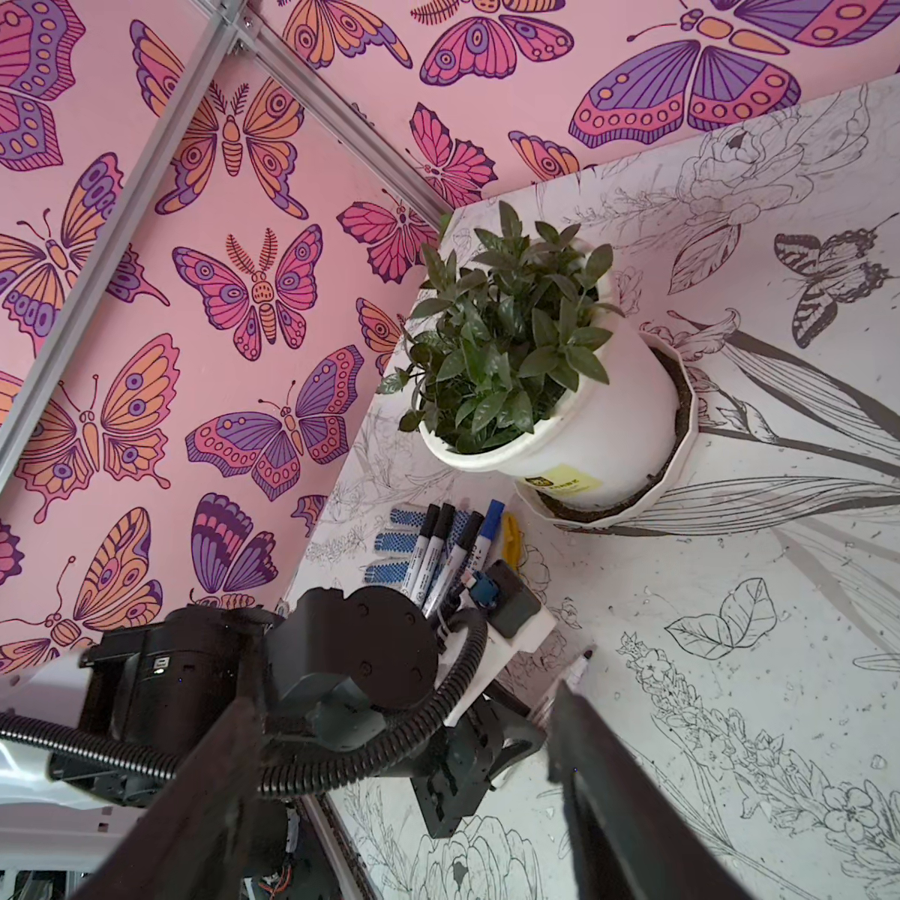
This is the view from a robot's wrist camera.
[request] Work out how far left or right the pen at (474,523) is from the claw. Use centimeters. Roughly is fine.
[reply] 7 centimeters to the right.
[request] Determine the axial distance between the fingertips and the pen at (474,523). Use centimeters. Roughly is fine.
[reply] 34 centimeters.
